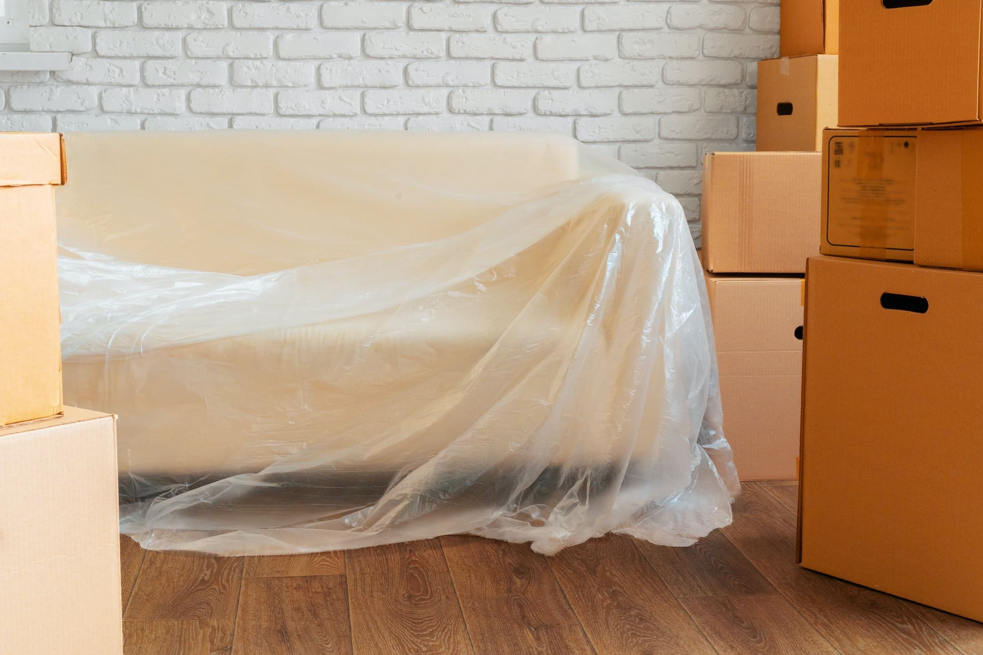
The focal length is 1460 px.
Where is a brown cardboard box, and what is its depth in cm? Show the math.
Position in the image: (760, 370)
Edges: (752, 277), (767, 478)
Size in the image = sqrt((767 - 752)^2 + (478 - 277)^2) = 202 px
Physical size ≈ 42.7 cm
Depth = focal length * physical size / size in the image = 1460 * 42.7 / 202 = 308.6 cm
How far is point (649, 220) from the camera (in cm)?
275.8
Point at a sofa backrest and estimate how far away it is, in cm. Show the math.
Position in the image: (294, 193)
Edges: (58, 205), (577, 173)
Size in the image = sqrt((577 - 58)^2 + (205 - 173)^2) = 520 px
Physical size ≈ 115.6 cm
Depth = focal length * physical size / size in the image = 1460 * 115.6 / 520 = 324.6 cm
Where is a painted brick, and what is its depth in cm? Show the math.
Position in the image: (230, 44)
Edges: (185, 43), (282, 55)
Size in the image = sqrt((282 - 185)^2 + (55 - 43)^2) = 98 px
Physical size ≈ 23.2 cm
Depth = focal length * physical size / size in the image = 1460 * 23.2 / 98 = 345.6 cm
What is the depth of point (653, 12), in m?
3.54
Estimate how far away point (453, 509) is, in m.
2.77
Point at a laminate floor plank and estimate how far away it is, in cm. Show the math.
Position in the image: (511, 599)
Edges: (440, 538), (592, 652)
Size in the image = sqrt((592 - 440)^2 + (652 - 538)^2) = 190 px
Physical size ≈ 33.0 cm
Depth = focal length * physical size / size in the image = 1460 * 33.0 / 190 = 253.6 cm
